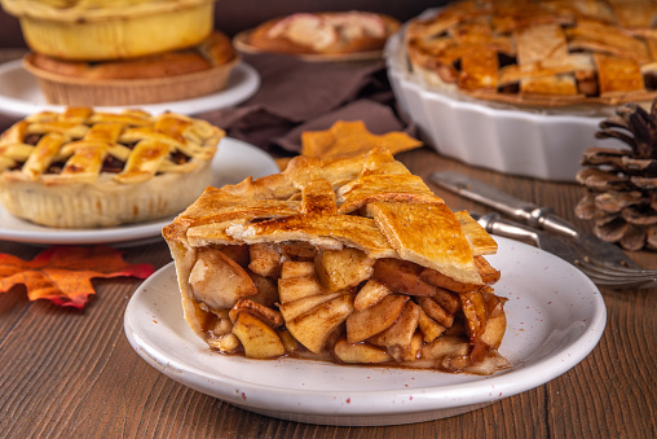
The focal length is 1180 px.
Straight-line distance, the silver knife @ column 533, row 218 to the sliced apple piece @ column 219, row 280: 212 mm.
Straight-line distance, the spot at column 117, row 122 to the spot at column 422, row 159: 206 mm.
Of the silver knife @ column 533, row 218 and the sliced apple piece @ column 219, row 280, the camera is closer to the sliced apple piece.
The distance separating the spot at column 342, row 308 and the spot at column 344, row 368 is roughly 24 mm.
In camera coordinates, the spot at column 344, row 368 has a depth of 472 mm.
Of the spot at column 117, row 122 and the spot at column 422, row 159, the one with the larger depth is the spot at column 422, row 159.
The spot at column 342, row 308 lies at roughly 475 mm from the camera.
